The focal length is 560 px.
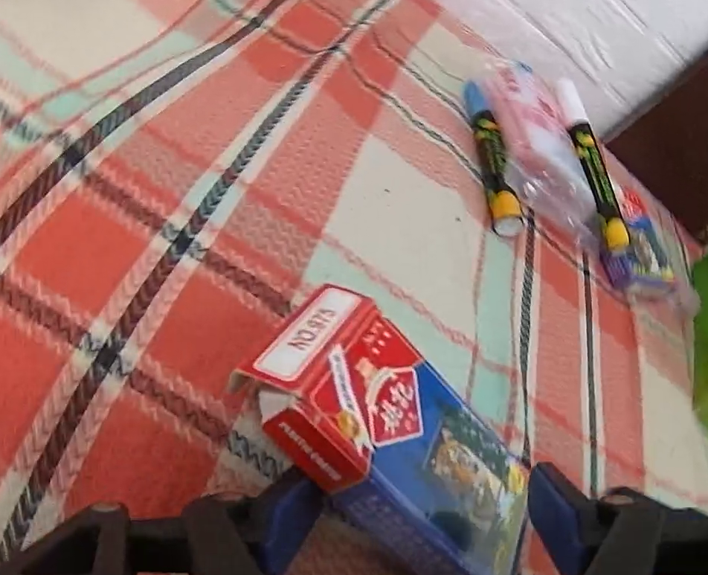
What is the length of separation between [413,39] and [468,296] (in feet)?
0.70

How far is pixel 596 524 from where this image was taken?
0.09m

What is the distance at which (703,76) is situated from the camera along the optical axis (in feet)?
1.38

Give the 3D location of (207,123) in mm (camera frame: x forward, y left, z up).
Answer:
(217, 61, 68)

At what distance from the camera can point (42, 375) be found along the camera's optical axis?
133mm

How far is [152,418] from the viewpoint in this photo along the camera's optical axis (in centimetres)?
14.4

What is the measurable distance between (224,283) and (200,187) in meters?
0.04

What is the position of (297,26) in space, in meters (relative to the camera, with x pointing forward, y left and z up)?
(0.293, 0.036, 0.150)

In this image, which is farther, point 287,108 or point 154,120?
point 287,108

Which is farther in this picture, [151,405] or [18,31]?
[18,31]

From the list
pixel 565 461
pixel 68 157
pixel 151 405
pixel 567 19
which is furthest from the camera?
pixel 567 19

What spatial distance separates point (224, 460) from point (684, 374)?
0.32 meters

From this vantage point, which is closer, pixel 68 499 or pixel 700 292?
pixel 68 499

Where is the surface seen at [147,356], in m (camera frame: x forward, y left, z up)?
(0.153, 0.060, -0.019)

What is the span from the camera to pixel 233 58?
251mm

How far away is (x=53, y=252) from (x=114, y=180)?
37mm

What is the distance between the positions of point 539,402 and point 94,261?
0.19m

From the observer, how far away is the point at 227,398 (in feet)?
0.53

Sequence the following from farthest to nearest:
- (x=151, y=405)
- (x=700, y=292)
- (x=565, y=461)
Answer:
(x=700, y=292), (x=565, y=461), (x=151, y=405)

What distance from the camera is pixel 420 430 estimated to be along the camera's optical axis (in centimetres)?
13.3

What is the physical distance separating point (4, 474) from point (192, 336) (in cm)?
7.1

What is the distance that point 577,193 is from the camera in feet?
1.02

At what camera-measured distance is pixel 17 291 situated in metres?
0.14
